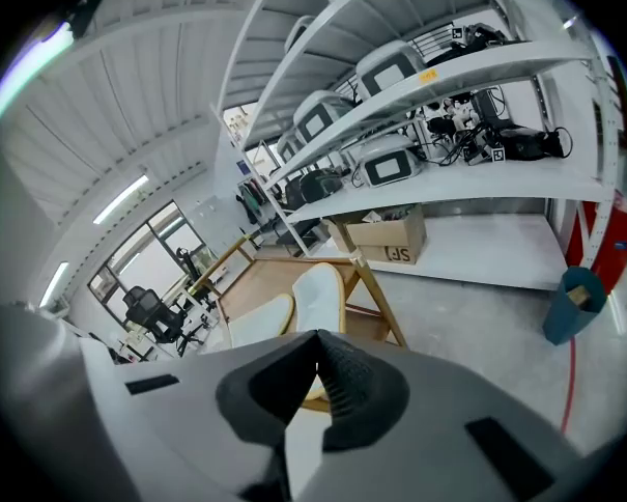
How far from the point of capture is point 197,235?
3.73 metres

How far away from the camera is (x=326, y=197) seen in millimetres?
1321

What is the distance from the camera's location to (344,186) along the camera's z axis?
4.332 feet

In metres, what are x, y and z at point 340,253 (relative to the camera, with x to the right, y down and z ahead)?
(0.239, 0.023, 1.378)

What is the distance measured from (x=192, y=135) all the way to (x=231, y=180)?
72.45 inches

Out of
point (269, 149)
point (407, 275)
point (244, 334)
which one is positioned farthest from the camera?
point (269, 149)

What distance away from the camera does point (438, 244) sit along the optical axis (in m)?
0.83

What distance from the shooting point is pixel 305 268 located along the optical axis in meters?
0.42

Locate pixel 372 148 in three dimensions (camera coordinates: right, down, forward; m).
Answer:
(0.310, -0.545, 0.724)

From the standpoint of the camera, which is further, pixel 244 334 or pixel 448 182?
pixel 448 182

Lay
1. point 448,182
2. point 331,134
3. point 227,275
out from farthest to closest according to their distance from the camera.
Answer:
1. point 227,275
2. point 331,134
3. point 448,182

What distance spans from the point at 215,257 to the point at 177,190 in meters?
2.03

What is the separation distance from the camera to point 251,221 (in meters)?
4.21

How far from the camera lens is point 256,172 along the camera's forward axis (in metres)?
1.29

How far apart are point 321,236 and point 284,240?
63.5 cm

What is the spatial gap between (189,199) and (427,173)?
4.71 metres

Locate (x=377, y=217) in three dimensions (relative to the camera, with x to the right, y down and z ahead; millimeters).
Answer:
(389, -206, 903)

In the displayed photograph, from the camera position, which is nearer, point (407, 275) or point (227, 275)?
point (407, 275)

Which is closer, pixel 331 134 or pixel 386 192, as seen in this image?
pixel 331 134

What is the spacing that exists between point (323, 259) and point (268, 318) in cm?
18.3

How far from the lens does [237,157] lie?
12.885ft

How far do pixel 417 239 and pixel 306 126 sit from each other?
3.004ft

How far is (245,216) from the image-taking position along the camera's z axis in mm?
4149
